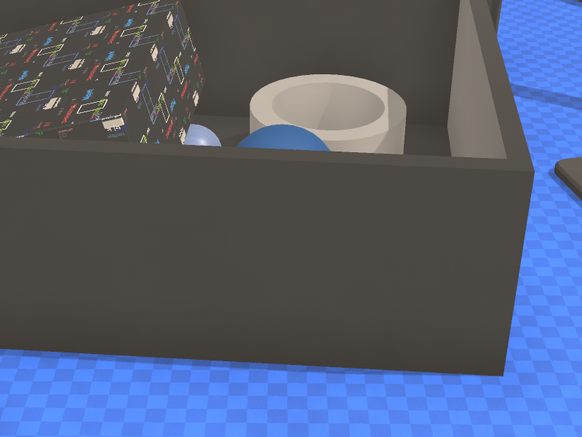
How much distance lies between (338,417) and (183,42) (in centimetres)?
30.9

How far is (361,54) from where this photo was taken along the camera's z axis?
760 millimetres

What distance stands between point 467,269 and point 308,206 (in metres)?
0.08

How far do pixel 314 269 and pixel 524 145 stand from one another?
0.386ft

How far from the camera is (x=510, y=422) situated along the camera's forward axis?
1.669ft

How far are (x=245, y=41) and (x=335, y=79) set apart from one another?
76mm

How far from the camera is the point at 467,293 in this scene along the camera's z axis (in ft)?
1.68

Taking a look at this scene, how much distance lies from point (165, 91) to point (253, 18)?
0.447ft

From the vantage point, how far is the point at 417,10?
2.428 feet

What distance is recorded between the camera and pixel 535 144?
0.77 metres

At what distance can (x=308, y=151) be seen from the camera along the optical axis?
19.31 inches

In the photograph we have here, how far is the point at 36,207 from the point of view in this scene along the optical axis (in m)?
0.50

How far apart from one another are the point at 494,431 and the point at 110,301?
201mm

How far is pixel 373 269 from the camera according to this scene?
510mm

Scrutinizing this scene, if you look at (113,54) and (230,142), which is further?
(230,142)

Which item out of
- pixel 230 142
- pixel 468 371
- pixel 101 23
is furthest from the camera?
pixel 230 142

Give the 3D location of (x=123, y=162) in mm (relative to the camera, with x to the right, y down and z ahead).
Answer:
(-79, -26, 488)

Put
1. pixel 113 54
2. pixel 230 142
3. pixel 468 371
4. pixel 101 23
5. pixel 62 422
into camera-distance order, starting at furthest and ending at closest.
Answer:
pixel 230 142 > pixel 101 23 > pixel 113 54 > pixel 468 371 > pixel 62 422

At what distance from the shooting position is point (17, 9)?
76.0 centimetres

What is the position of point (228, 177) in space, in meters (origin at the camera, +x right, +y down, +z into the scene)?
(-0.030, -0.019, 0.489)

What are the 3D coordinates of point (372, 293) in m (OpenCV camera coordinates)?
(0.040, 0.037, 0.517)

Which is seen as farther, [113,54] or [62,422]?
[113,54]

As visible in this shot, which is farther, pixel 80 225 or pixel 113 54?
pixel 113 54
